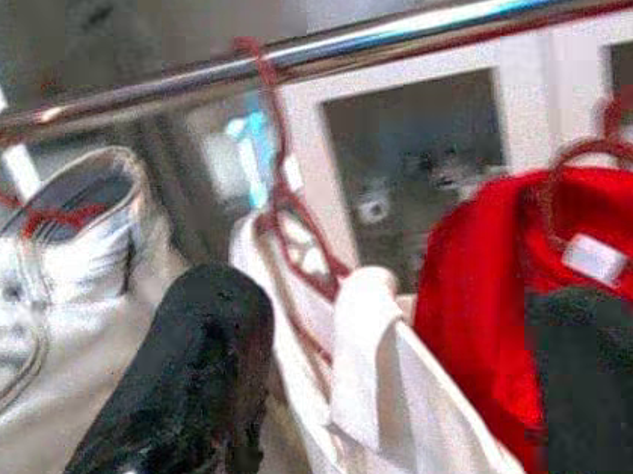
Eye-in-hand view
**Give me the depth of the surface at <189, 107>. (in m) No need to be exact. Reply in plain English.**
Estimated at 0.30 metres.

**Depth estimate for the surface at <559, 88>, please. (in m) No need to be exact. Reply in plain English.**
It's roughly 0.71 metres from the lens.

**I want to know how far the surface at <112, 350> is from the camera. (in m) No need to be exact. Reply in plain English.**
Roughly 0.37 metres from the viewpoint.

